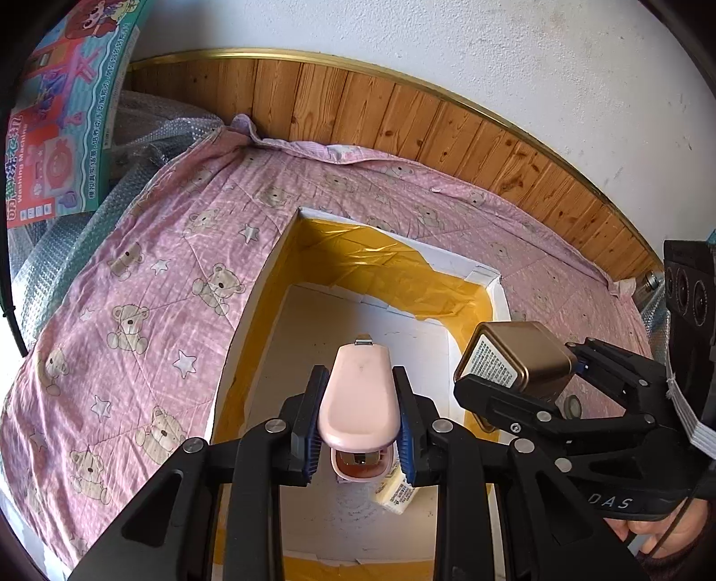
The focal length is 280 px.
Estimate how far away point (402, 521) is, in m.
0.21
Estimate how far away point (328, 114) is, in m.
0.44
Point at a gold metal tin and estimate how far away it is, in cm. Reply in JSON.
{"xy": [523, 353], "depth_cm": 11.3}
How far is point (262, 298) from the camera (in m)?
0.21
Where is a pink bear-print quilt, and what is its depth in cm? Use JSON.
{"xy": [134, 277], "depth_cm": 25.5}
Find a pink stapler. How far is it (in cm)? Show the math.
Pixel: (358, 402)
Edges: (319, 408), (399, 408)
Apparent span = 399 - 319 = 80 px
True span ~ 2.7 cm
Distance from the camera = focal length * true span / apparent span = 280 * 2.7 / 80 = 9.4 cm
